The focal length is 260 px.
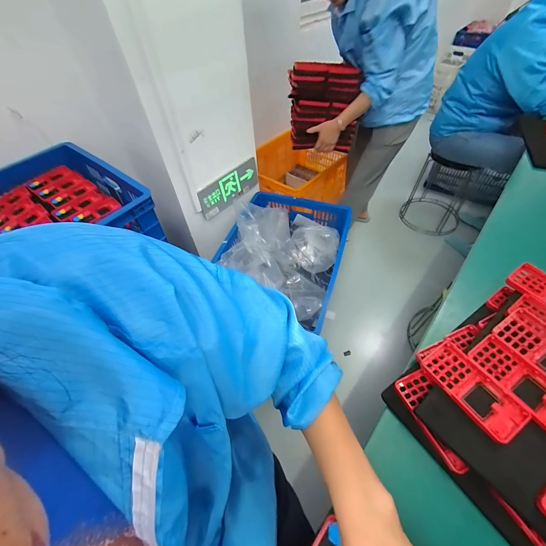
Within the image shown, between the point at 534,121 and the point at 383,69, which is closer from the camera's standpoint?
the point at 383,69

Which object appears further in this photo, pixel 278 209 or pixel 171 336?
pixel 278 209

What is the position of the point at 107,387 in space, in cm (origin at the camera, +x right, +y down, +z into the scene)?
(-10.1, 7.0, 16.2)

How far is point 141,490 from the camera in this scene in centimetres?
17.5

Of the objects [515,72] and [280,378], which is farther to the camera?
[515,72]

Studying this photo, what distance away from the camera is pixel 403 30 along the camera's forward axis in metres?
0.923

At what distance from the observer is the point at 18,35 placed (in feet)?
2.254

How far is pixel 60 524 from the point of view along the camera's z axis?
0.180m

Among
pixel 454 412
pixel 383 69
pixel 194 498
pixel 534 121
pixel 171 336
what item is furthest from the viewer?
pixel 534 121

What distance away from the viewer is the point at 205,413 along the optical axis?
0.238 meters

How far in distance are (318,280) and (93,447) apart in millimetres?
1154

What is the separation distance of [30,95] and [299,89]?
916 millimetres

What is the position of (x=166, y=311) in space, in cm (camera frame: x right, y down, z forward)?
(-8.0, 2.9, 19.9)

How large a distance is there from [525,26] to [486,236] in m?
0.806

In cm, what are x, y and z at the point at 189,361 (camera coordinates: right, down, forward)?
(-6.7, 7.1, 21.3)

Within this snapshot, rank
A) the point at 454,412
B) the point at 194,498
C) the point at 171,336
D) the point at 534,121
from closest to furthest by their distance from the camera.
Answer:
the point at 171,336 → the point at 194,498 → the point at 454,412 → the point at 534,121

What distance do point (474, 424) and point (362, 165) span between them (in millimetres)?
1178

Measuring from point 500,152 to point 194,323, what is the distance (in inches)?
67.53

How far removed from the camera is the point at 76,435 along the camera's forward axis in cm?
15.7

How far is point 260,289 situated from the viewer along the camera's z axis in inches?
12.27

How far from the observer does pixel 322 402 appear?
307mm

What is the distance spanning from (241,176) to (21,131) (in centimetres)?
74.3

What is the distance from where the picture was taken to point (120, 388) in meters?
0.164
